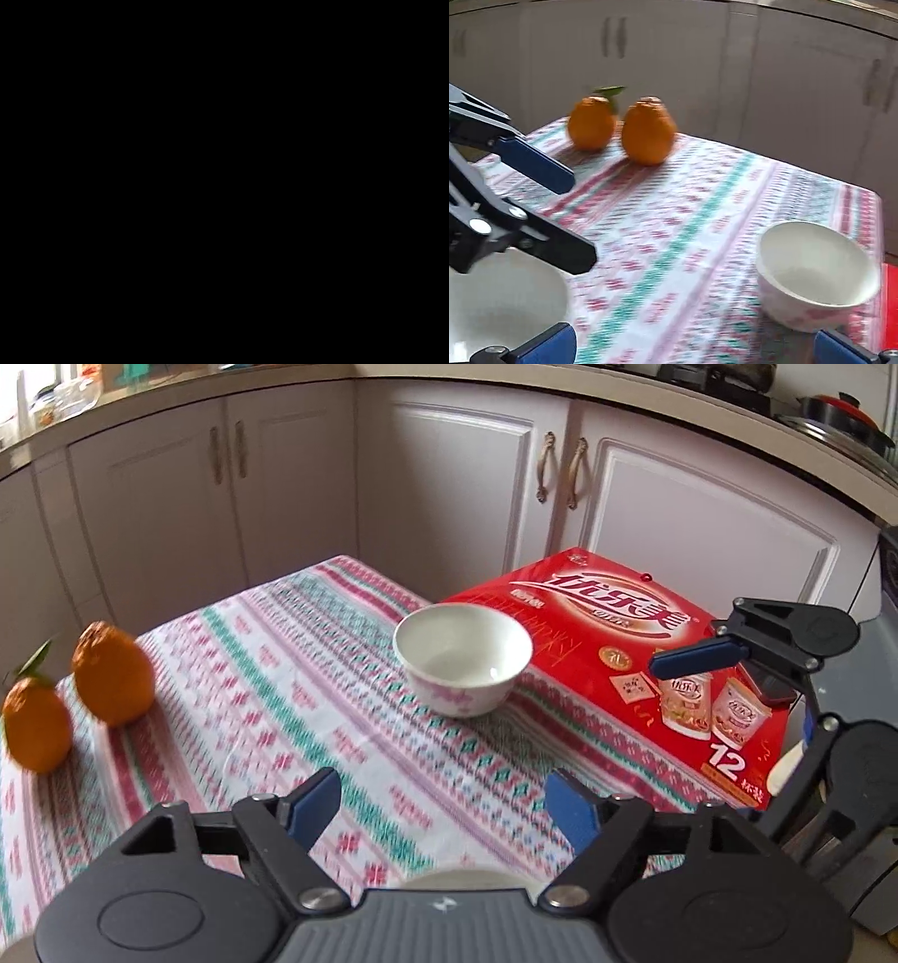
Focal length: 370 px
**Estimate the camera's range to the larger bowl @ (490, 305).**
10.0 inches

**closest to cam between the spot at pixel (717, 67) and the spot at pixel (857, 207)?**
the spot at pixel (857, 207)

**Is the spot at pixel (636, 73) less than 20 inches away from where the picture was taken?**
no

